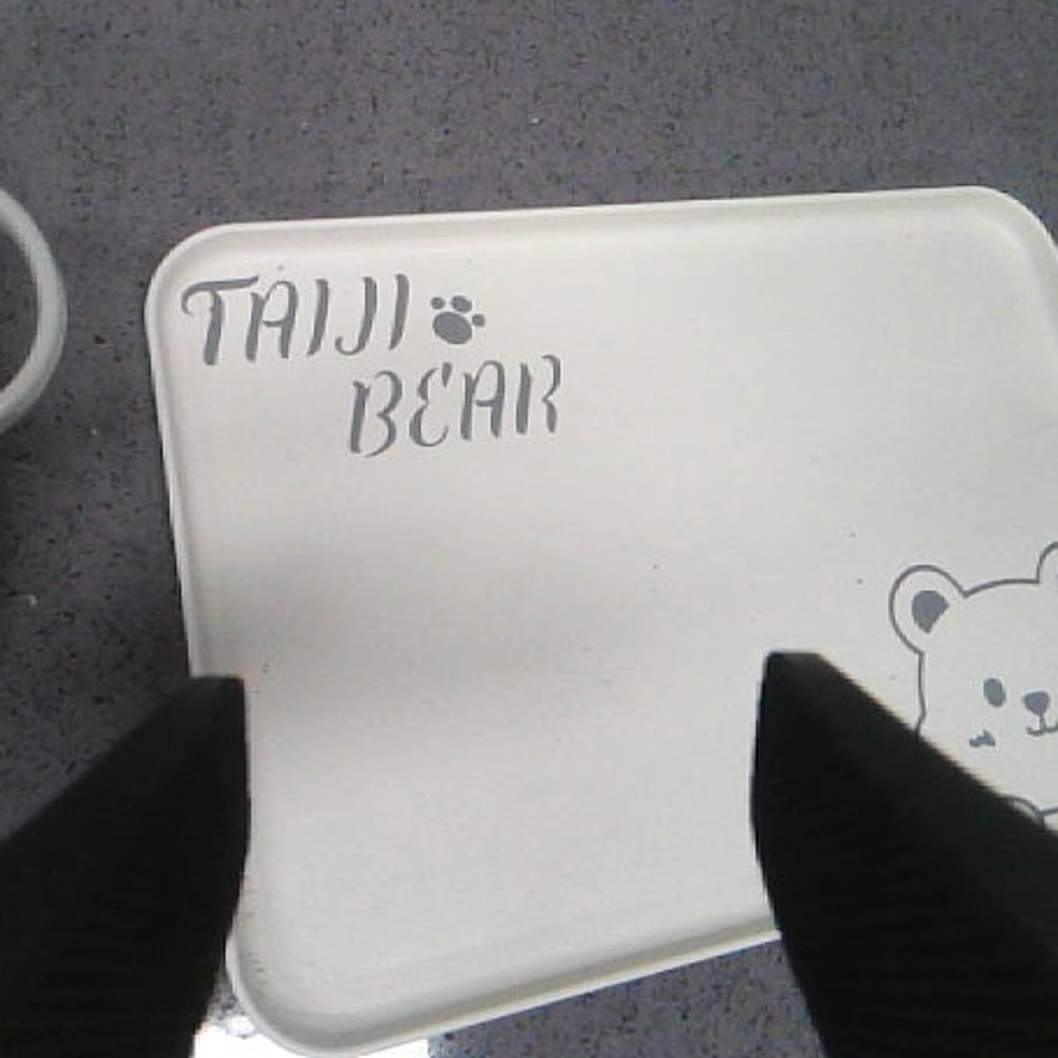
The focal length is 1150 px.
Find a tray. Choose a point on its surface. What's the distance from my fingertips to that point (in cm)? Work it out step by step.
Where the fingertips would meet: at (494, 736), depth ~ 12.0 cm
Tray: at (515, 475), depth ~ 40.2 cm
Forward = object depth - fingertip depth = 40.2 - 12.0 = 28.2 cm
Right of the fingertips ~ 0.8 cm
Down from the fingertips ~ -2.1 cm
Distance = sqrt(forward**2 + right**2 + down**2) = sqrt(28.2**2 + 0.8**2 + (-2.1)**2) = 28.3 cm
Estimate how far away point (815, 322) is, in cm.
45.6
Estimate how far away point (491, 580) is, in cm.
38.9
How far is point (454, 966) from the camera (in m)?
0.349
